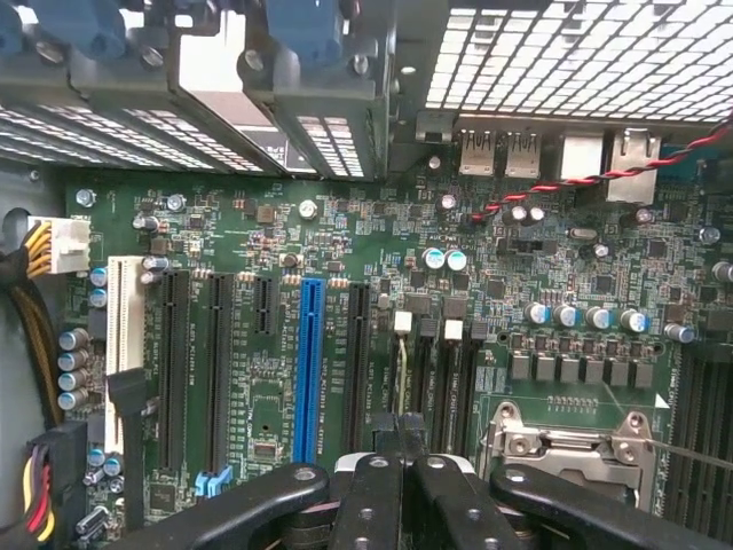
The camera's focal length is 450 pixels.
Compare the depth of point column 202, row 189 and point column 671, row 18. Which is farther?
Answer:
Point column 202, row 189
camera to point column 355, row 26 longer than camera to point column 662, row 258?
Answer:
No
Distance of point column 655, row 36 from the lens in millimeters?
Answer:
Approx. 95 mm
